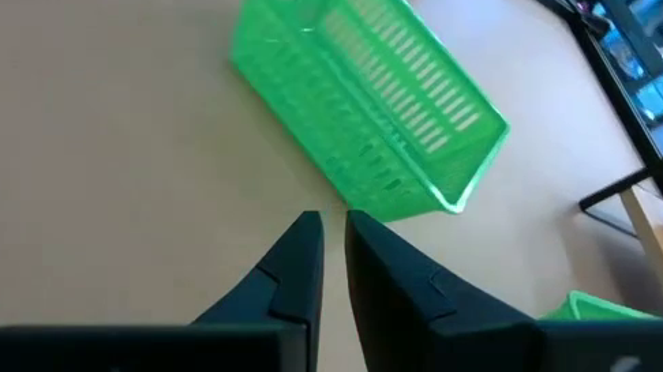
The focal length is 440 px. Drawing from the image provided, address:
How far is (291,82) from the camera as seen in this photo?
220 millimetres

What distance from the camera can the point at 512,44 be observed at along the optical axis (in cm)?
52.0

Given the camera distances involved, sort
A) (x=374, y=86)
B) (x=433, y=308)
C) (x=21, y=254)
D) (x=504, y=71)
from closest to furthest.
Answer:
(x=433, y=308)
(x=21, y=254)
(x=374, y=86)
(x=504, y=71)

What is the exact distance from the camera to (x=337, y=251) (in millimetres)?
228

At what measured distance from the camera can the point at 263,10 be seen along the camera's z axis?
8.06 inches

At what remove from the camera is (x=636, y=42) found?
2814mm

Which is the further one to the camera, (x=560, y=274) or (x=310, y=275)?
(x=560, y=274)

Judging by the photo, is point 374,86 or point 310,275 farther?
point 374,86

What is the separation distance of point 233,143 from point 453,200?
0.359 ft

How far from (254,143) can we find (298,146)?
1.06 inches

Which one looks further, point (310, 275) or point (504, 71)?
point (504, 71)

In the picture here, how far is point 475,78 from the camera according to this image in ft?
1.374

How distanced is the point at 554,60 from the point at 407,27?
0.395 meters

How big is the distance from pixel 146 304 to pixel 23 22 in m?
0.135

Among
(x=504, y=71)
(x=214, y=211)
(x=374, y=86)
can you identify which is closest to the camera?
(x=214, y=211)

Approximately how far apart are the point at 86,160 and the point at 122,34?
0.075m

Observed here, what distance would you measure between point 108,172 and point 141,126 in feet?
0.094

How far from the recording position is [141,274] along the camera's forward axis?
6.53 inches

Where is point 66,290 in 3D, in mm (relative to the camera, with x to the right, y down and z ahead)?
(-92, 36, 149)

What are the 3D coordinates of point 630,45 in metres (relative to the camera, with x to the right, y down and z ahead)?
(1.871, -0.883, 2.838)

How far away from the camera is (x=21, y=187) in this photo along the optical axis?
154 mm

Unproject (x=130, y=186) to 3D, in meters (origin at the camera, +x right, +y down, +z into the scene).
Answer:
(-0.083, 0.000, 0.178)

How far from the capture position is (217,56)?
0.240 metres
